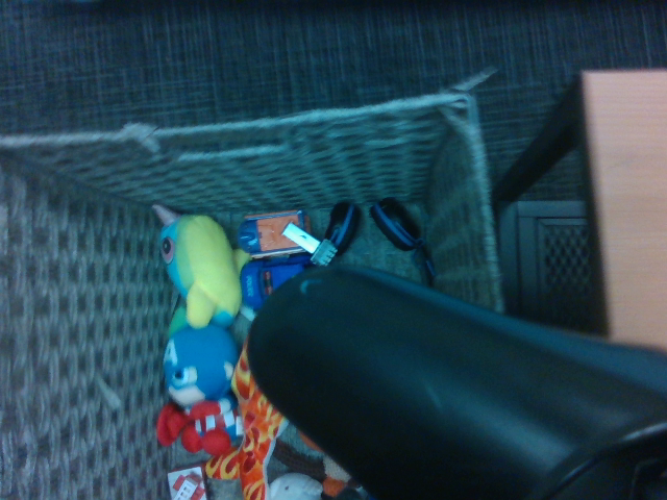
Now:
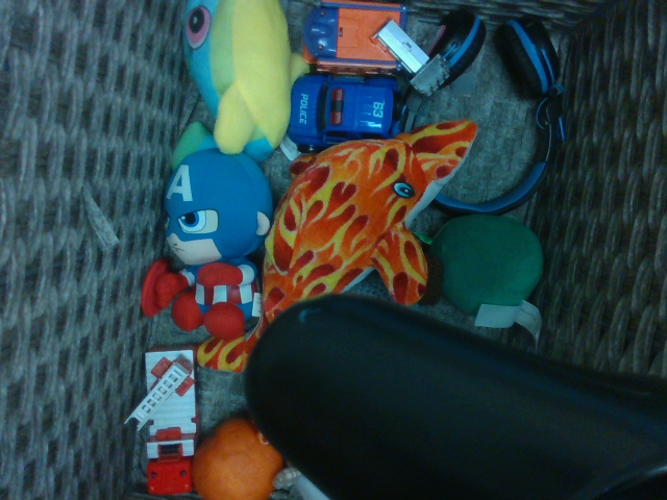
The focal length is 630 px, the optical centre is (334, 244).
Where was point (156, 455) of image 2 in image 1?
out of view
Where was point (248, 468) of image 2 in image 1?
out of view
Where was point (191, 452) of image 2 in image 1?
out of view
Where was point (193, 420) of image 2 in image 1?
out of view
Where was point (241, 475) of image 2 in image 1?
out of view
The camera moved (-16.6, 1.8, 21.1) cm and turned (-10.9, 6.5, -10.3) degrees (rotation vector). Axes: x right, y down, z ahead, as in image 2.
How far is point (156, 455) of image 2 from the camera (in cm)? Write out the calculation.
Same point in image 1: out of view, so can't triangulate
Depth ≈ 45.1 cm
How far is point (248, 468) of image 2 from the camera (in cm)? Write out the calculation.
Same point in image 1: out of view, so can't triangulate
Depth ≈ 42.6 cm
